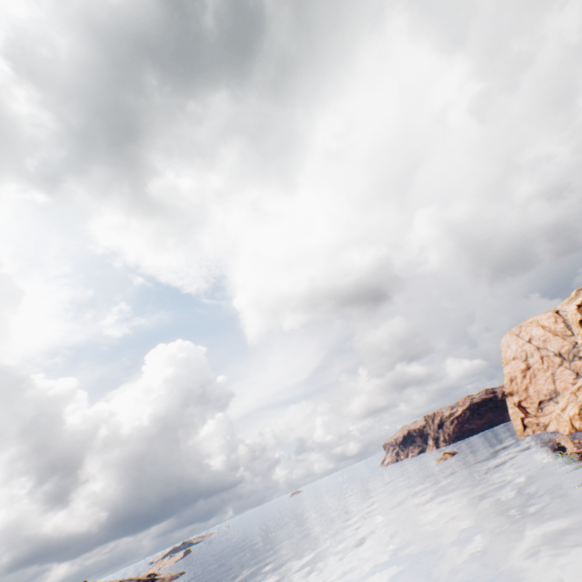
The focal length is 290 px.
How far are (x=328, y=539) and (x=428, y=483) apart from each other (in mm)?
30220

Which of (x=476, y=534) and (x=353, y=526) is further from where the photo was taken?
(x=353, y=526)

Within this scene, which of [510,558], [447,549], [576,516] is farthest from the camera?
[447,549]

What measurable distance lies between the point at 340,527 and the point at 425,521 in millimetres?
30190

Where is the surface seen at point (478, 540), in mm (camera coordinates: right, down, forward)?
(21699, 28844, 33625)

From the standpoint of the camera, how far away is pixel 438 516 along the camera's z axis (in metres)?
47.6

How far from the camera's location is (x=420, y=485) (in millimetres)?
77312

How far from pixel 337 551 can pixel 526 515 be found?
109 ft

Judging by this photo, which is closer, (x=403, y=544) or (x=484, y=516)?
(x=484, y=516)

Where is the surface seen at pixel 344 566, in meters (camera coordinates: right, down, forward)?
(8.07, 41.71, 44.12)

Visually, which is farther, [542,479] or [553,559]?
[542,479]

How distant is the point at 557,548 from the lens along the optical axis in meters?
25.8

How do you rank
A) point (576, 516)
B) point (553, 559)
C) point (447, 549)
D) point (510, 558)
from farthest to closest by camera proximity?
point (447, 549), point (576, 516), point (510, 558), point (553, 559)

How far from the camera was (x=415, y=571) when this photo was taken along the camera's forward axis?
1298 inches

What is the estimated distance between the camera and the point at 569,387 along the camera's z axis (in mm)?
79000

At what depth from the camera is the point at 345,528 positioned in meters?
66.4

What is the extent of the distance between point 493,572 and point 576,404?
55969 mm

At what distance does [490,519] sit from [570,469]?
16246 millimetres

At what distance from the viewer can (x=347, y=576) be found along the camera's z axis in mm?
39812

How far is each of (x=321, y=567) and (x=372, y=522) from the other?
19.0m

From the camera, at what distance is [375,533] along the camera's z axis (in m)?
53.2

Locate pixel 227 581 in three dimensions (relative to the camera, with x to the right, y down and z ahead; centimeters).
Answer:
(-1427, 6558, 6569)

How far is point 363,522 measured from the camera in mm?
65000
